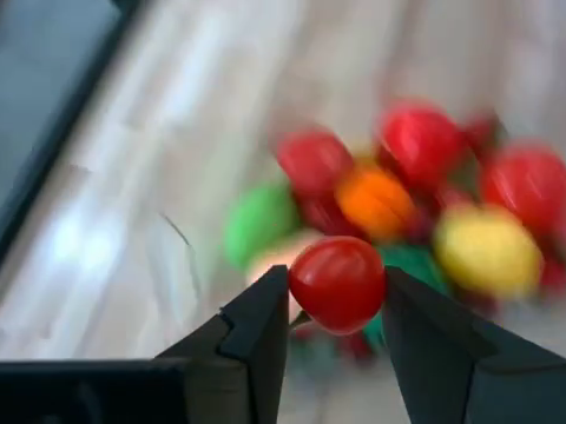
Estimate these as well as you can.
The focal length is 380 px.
> How far should the jaws open to grab the small round red tomato seen at <336, 272>, in mm?
24
> From the camera, how far is the small round red tomato seen at <336, 272>, in mm?
93
